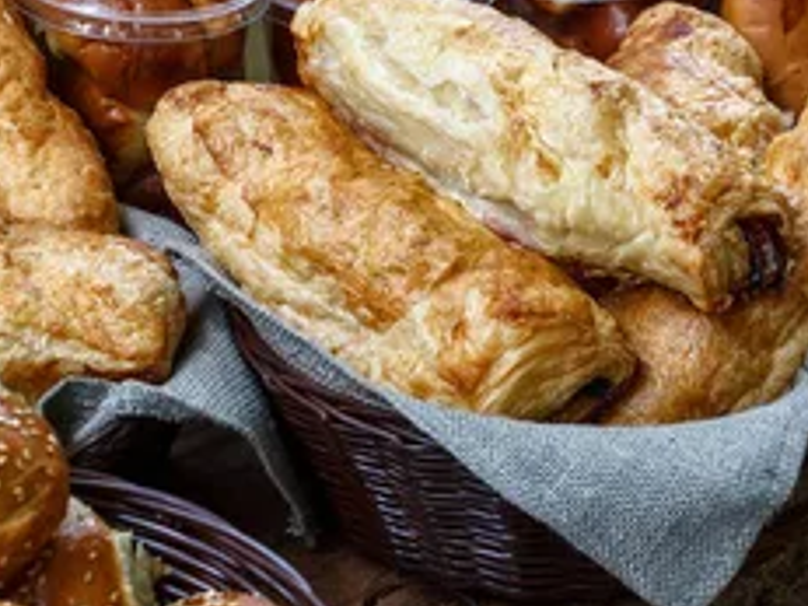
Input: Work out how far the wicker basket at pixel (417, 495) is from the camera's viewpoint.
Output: 92.8cm
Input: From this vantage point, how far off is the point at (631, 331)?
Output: 95.7cm
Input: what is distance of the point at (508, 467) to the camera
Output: 89.1cm
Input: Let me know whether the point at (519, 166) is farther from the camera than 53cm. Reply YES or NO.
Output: YES
